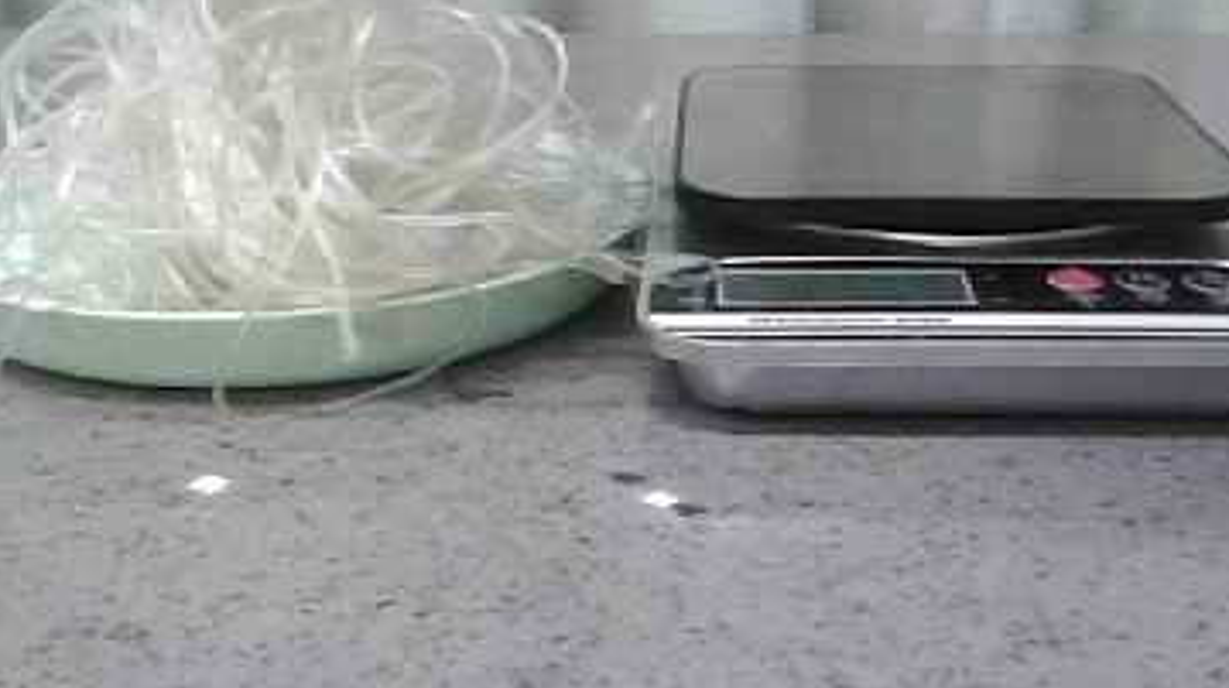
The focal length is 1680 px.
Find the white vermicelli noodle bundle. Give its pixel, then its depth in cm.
(196, 121), 34.6 cm
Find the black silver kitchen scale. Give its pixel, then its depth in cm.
(943, 237), 37.9 cm
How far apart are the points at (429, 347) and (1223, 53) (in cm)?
57.8
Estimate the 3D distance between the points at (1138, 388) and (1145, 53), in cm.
52.4
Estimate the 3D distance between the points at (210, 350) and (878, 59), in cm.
56.4
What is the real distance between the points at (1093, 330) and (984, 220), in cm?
5.0
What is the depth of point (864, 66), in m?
0.849
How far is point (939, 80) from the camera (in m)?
0.831
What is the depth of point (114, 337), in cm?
34.8
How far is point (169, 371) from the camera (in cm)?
35.2
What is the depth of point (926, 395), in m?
0.342
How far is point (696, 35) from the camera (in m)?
0.777
